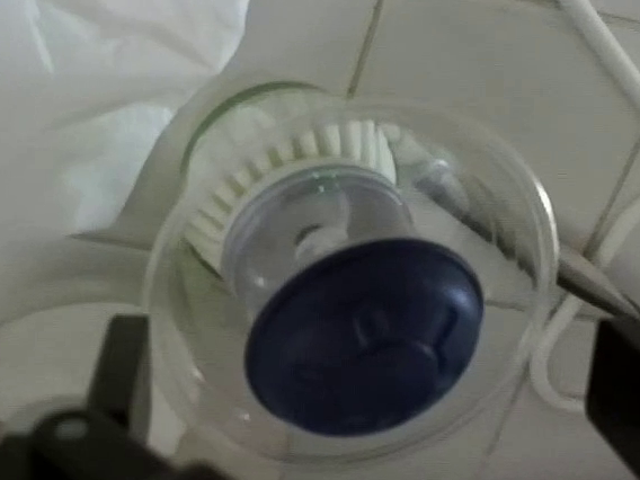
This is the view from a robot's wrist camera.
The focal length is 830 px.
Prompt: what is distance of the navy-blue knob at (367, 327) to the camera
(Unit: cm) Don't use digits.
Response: Eighteen centimetres

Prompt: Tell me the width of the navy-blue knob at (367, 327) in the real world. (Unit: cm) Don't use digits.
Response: Six centimetres

